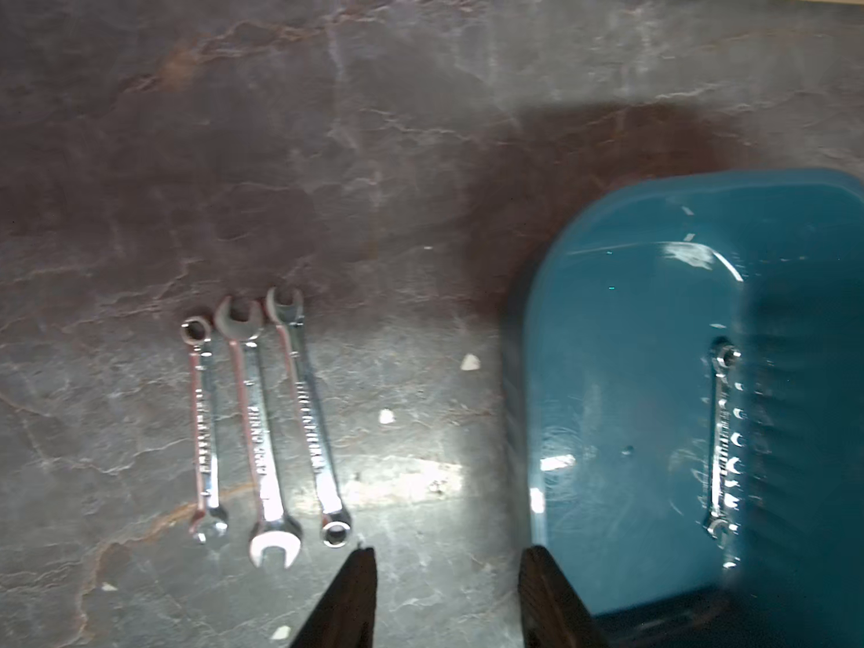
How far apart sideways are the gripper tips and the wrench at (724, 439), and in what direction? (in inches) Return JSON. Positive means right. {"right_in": 6.3}
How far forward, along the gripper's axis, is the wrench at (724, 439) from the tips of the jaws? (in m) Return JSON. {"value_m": 0.115}
